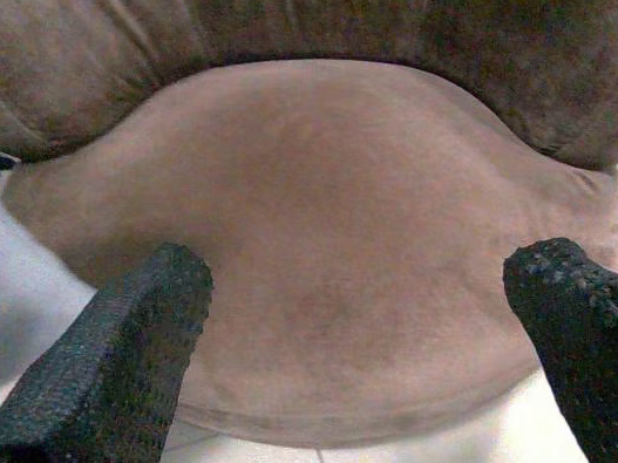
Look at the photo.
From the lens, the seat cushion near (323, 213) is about 19.9 in away.
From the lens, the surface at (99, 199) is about 21.8 in away.
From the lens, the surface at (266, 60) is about 28.5 in away.
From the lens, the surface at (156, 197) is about 21.2 in away.
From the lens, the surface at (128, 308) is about 2.9 in away.
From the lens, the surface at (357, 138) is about 22.6 in away.
